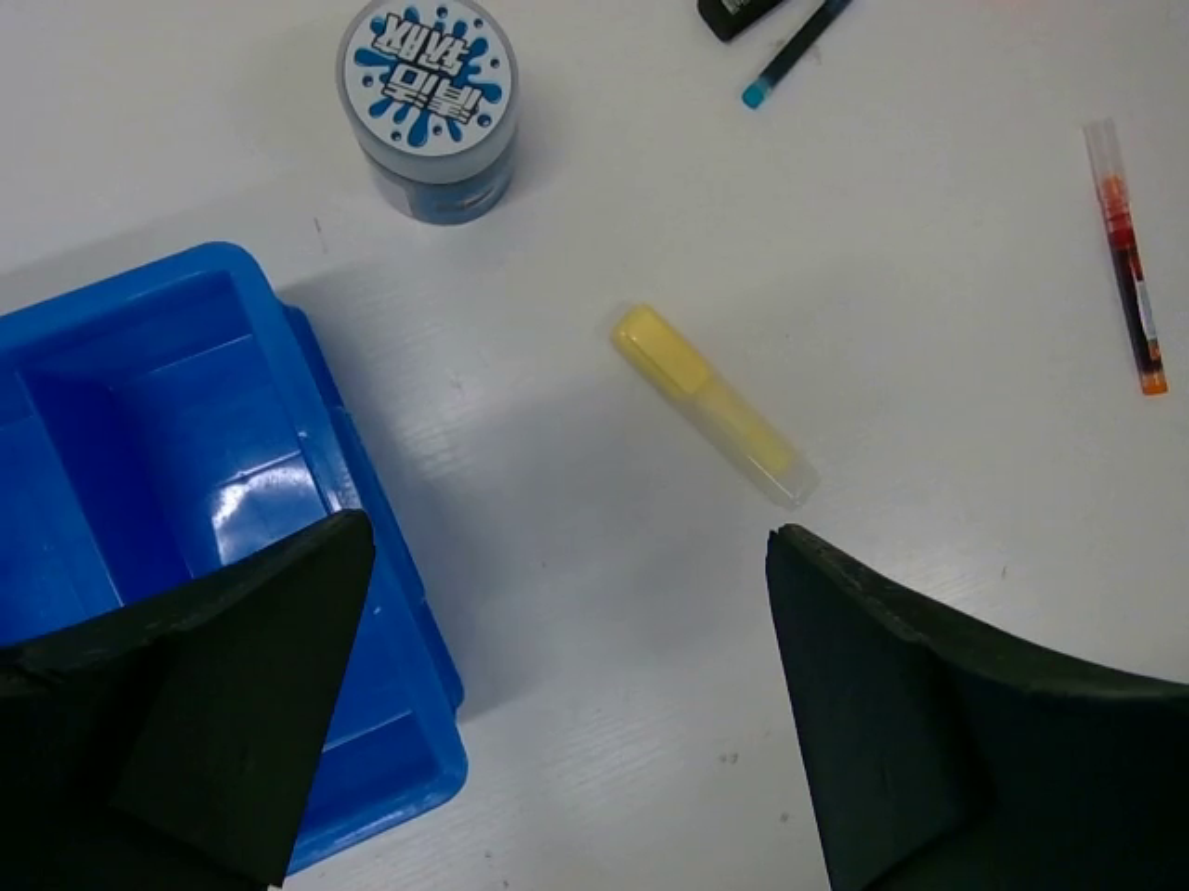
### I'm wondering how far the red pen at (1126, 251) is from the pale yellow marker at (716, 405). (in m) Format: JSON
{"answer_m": 0.230}

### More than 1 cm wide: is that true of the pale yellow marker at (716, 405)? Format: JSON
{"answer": true}

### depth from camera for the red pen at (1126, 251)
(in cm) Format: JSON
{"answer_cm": 36.2}

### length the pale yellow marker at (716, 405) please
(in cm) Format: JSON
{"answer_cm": 11.9}

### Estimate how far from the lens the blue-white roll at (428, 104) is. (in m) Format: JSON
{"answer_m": 0.253}

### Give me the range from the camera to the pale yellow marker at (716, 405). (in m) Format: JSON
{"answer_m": 0.326}

